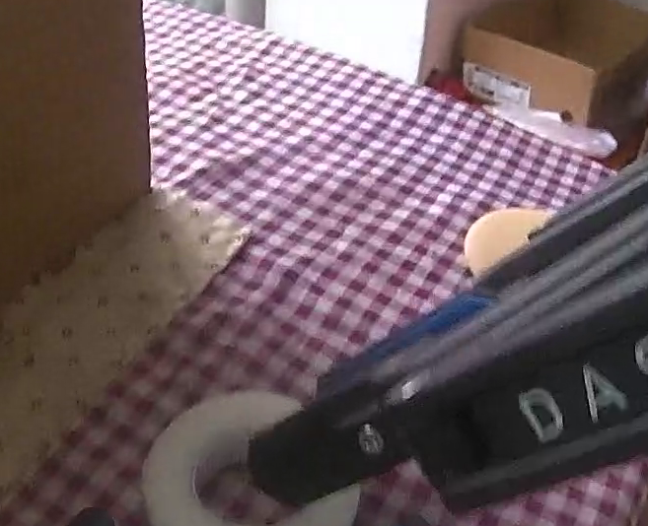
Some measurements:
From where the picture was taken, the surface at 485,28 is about 41.0 inches away.
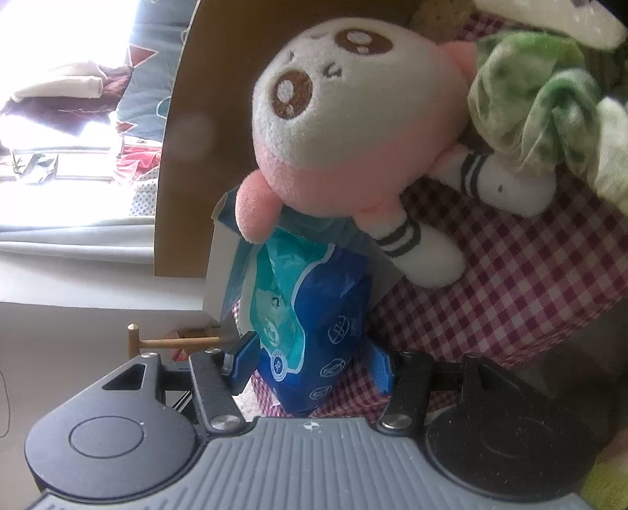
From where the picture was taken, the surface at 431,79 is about 3.0 inches away.
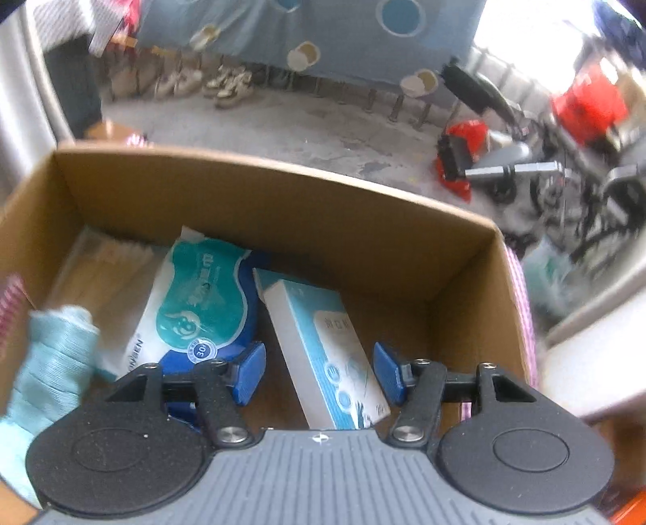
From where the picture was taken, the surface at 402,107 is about 52.4 inches away.
